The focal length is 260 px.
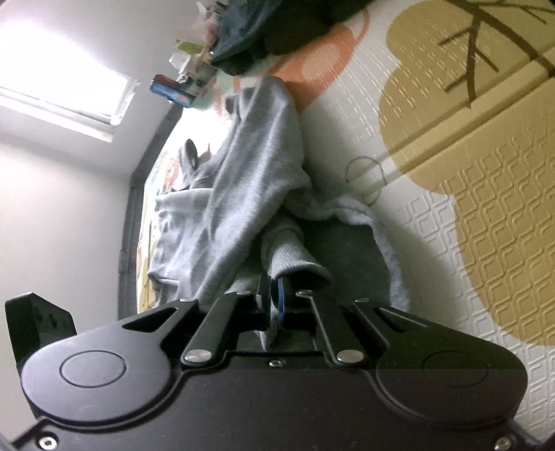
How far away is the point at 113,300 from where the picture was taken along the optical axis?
1390 millimetres

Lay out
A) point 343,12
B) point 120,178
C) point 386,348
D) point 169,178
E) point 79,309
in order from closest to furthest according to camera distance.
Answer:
point 386,348 → point 343,12 → point 169,178 → point 79,309 → point 120,178

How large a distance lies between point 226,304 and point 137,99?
177.3cm

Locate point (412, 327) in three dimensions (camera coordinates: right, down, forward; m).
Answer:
(0.044, 0.032, 0.068)

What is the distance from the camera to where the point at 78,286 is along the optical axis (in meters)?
1.257

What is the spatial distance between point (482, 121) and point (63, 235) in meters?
1.932

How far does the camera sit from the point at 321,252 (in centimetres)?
22.9

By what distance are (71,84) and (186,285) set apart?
71.99 inches

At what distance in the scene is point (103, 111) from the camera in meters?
1.480

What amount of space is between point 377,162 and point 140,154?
1968 mm

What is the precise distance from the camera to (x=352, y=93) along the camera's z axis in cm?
25.7

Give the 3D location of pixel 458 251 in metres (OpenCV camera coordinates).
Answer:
(0.133, 0.019, 0.152)

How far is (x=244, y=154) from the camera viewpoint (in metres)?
0.333

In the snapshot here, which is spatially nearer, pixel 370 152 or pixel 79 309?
pixel 370 152

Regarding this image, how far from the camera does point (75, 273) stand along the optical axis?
127.3 centimetres

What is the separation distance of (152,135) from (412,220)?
1883 millimetres

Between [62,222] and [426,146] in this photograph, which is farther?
[62,222]

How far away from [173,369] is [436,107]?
252 mm

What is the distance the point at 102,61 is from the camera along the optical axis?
111.2 cm

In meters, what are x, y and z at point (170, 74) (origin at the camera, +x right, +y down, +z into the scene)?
(-0.592, -0.878, 1.270)

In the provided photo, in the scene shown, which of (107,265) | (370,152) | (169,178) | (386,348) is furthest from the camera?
(107,265)

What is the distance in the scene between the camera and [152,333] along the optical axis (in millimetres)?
64

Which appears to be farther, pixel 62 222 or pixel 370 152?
pixel 62 222
